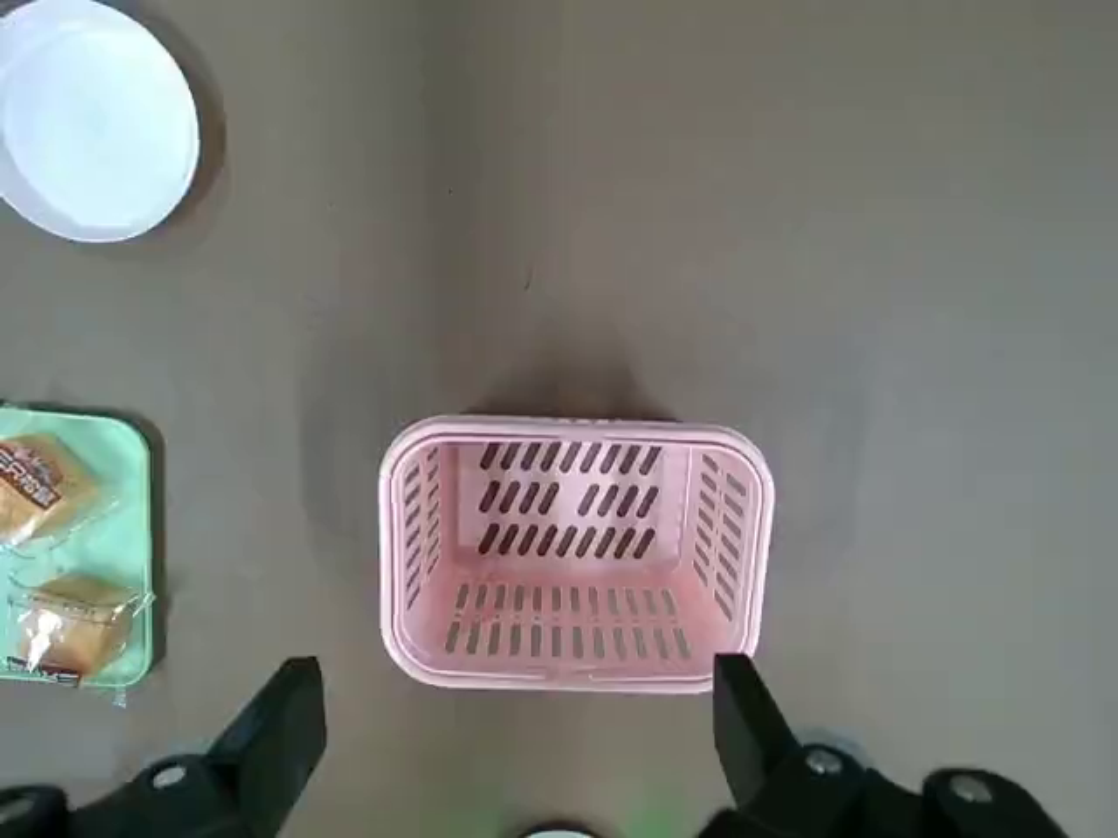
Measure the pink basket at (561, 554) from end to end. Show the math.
Actual span ≈ 27.7 cm
Edge pixels: (380, 549), (766, 561)
Span in pixels = sqrt((766 - 380)^2 + (561 - 549)^2) = 386 px
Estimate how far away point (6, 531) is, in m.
0.569
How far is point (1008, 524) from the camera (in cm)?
63.6
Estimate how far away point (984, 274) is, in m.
0.590
